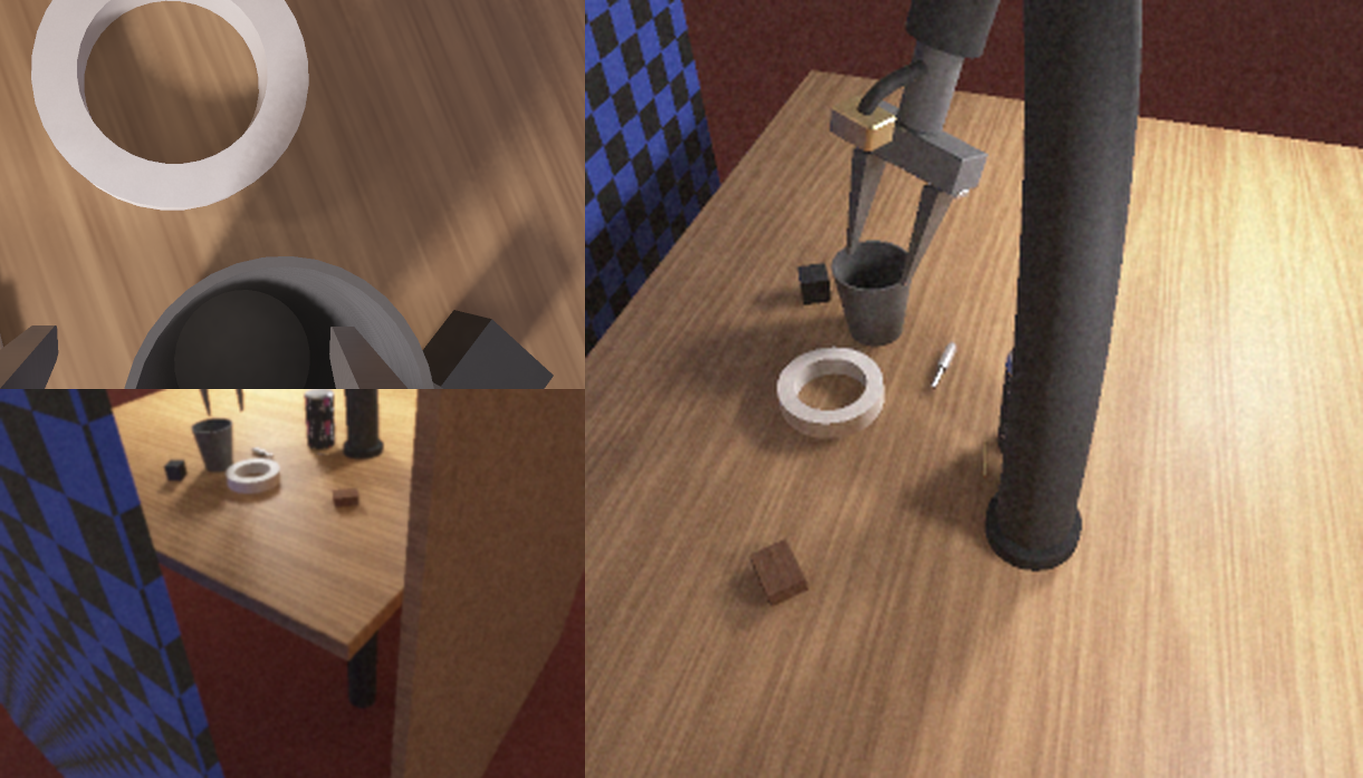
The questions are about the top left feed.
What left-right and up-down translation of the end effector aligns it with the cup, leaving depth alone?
right 2.1 cm / down 5.8 cm
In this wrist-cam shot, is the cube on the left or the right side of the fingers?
right
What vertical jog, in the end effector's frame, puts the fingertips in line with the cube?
down 5.8 cm
